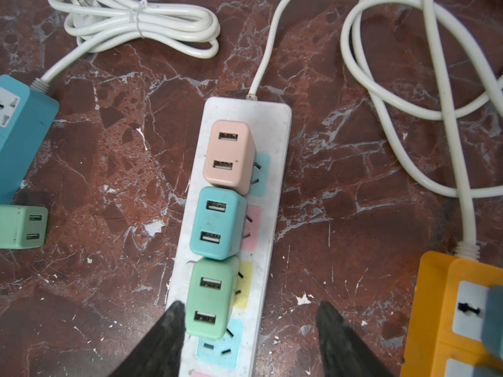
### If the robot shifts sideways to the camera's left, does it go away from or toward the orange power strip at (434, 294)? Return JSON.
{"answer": "away from"}

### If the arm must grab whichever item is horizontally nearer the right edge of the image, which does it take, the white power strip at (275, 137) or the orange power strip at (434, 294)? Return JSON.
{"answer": "the orange power strip"}

